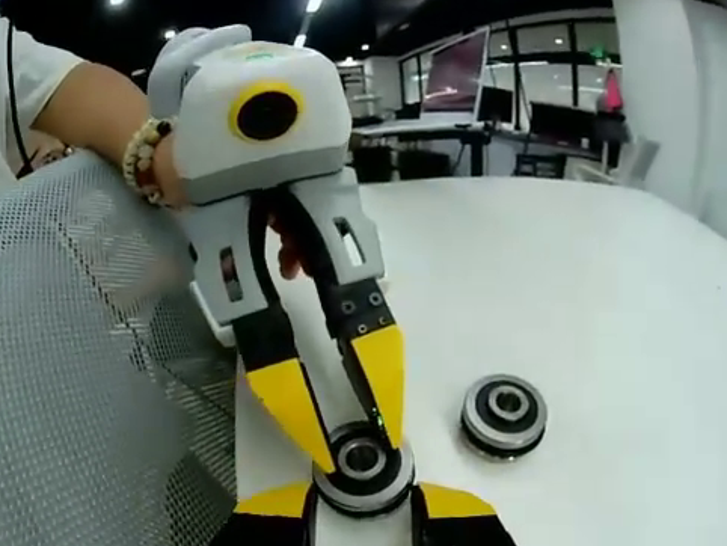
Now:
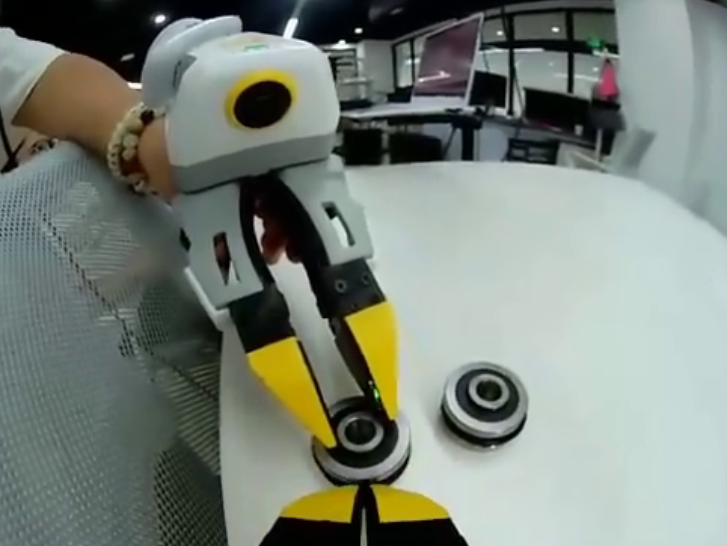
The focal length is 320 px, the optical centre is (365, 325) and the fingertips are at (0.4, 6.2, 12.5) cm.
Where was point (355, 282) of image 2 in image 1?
[363, 303]
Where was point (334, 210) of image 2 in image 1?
[345, 226]
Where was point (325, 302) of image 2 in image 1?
[332, 322]
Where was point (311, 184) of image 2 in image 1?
[322, 199]
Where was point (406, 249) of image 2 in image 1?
[419, 264]
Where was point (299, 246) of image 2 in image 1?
[312, 263]
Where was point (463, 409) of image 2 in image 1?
[483, 420]
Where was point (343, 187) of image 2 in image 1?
[356, 202]
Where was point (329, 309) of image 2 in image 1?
[336, 330]
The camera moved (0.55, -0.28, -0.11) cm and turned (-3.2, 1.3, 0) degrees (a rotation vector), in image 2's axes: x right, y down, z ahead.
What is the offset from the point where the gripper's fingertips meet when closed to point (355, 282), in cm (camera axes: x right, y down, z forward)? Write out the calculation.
In image 1: (363, 303)
Lens distortion: small
With the camera's turn undone = (363, 303) rotated by (3.2, -1.3, 0) degrees = (356, 285)
Shift in y = 285 − 282 = 3 px, too small to triangulate
Depth by eye ≈ 13.4 cm
Right of the camera = (x − centre x) × depth / focal length = (355 − 365) × 13.4 / 320 = -0.4 cm
Down from the camera = (y − centre y) × depth / focal length = (282 − 325) × 13.4 / 320 = -1.8 cm
From the fingertips = (right, down, depth) − fingertips = (-0.4, -1.8, 13.4) − (0.4, 6.2, 12.5) = (-0.8, -8.0, 0.9) cm
Between the fingers? no
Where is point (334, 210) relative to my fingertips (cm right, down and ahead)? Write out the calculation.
In image 1: (345, 226)
Lens distortion: too large to triangulate
Depth by eye ≈ 13.8 cm
Right of the camera ≈ -1.4 cm
Down from the camera ≈ -5.2 cm
From the fingertips = (right, down, depth) − fingertips = (-1.4, -5.2, 13.8) − (0.4, 6.2, 12.5) = (-1.8, -11.4, 1.3) cm
Between the fingers? no
